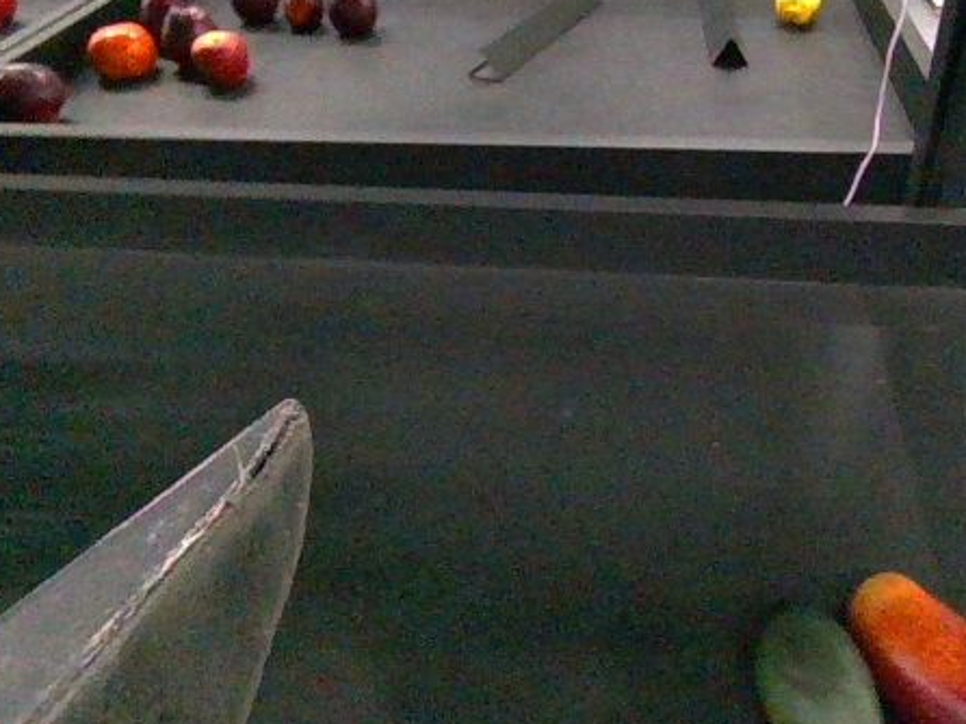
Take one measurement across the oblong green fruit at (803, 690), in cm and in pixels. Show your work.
Physical size ≈ 5.9 cm
Opposite edges: (763, 704), (867, 669)
Size in pixels = √((867 - 763)² + (704 - 669)²) = 110 px
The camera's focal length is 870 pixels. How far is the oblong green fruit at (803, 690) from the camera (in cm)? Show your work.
Distance = focal length · physical size / size in pixels = 870 · 5.9 / 110 = 46.7 cm
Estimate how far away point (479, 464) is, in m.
0.629
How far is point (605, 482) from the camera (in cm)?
61.5
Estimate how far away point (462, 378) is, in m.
0.708
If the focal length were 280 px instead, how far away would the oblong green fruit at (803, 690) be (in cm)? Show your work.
Distance = focal length · physical size / size in pixels = 280 · 5.9 / 110 = 15.0 cm
